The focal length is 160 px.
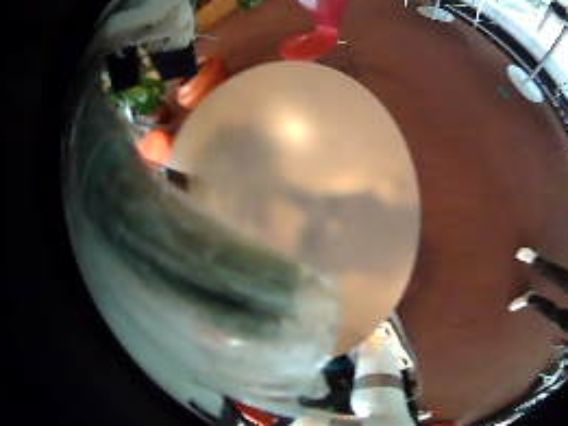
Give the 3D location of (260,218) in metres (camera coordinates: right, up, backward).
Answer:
(-0.054, -0.013, -0.393)

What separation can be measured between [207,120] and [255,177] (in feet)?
1.114

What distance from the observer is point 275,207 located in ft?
1.228

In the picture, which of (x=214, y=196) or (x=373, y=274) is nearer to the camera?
(x=373, y=274)

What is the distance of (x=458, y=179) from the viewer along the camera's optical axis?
0.661 m

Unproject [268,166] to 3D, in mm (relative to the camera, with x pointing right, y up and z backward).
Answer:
(-39, 105, -386)

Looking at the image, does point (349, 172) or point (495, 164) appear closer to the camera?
point (349, 172)

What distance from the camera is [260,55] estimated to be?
1.567 m

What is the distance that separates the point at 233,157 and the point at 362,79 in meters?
1.376

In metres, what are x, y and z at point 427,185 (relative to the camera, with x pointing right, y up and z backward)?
(0.930, 0.126, -0.790)

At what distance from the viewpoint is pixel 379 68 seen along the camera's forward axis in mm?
902

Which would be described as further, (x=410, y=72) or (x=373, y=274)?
(x=410, y=72)

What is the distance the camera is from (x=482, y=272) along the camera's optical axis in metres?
0.578

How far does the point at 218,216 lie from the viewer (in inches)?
18.04

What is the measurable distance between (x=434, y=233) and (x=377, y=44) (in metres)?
1.973

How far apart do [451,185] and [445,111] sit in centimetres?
63.2

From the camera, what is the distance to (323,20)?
600 millimetres

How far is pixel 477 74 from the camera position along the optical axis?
0.361m

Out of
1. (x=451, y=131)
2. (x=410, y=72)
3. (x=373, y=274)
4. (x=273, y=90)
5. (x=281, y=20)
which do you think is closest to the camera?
(x=373, y=274)

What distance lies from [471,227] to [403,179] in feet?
3.485

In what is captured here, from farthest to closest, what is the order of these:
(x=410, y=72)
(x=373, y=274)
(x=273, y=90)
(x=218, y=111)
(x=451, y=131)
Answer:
(x=410, y=72) > (x=451, y=131) > (x=218, y=111) > (x=273, y=90) > (x=373, y=274)

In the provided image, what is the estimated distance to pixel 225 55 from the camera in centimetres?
201.2

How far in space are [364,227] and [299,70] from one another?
1.525 feet
